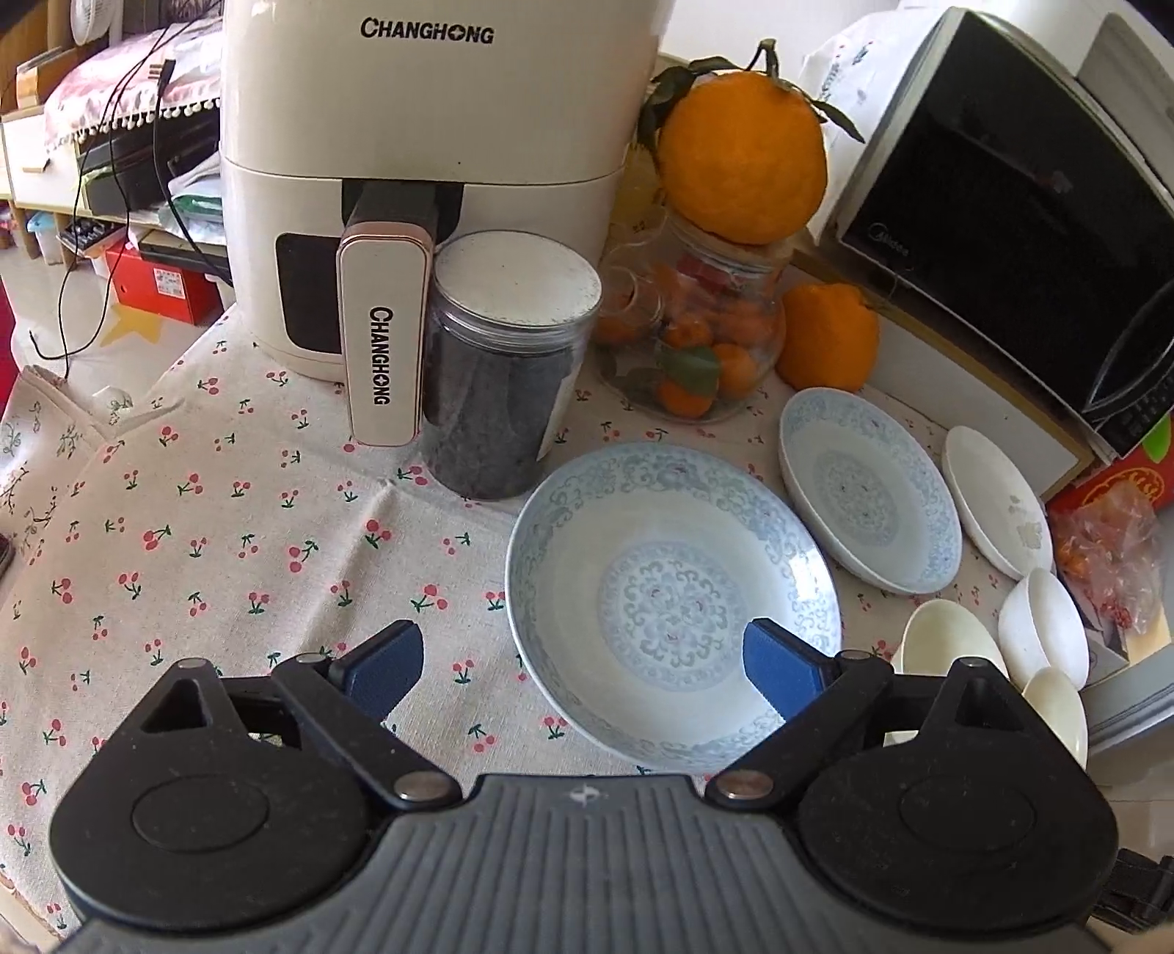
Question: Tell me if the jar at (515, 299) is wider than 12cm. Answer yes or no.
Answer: No.

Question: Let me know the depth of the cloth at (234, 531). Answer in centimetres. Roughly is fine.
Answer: 21cm.

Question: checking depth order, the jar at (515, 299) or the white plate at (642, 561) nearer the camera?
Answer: The jar.

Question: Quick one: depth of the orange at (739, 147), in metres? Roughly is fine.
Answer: 0.20m.

